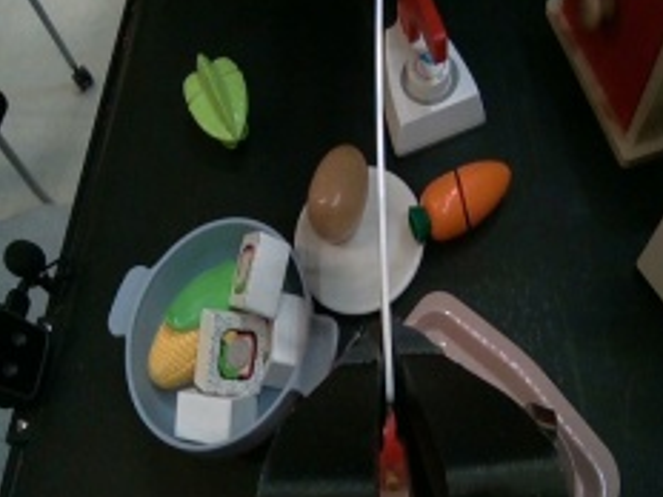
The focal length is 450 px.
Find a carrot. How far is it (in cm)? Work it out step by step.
Position in the image: (464, 198)
Edges: (414, 235), (504, 163)
Size in the image = sqrt((504 - 414)**2 + (235 - 163)**2) = 115 px
True size ~ 7.9 cm
Depth = focal length * true size / size in the image = 450 * 7.9 / 115 = 30.9 cm
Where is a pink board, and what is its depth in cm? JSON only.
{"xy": [507, 352], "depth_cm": 29.1}
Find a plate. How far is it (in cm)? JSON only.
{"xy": [347, 275], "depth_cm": 33.6}
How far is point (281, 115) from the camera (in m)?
0.413
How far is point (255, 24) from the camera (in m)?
0.474
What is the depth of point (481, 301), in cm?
31.8
